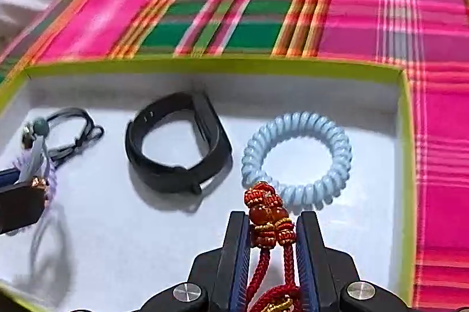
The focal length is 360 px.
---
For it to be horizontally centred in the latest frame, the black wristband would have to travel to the right.
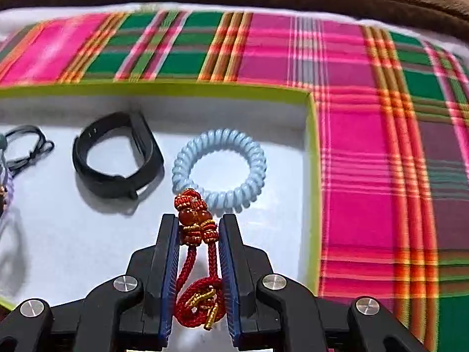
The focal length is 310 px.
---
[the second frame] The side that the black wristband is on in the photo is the left.
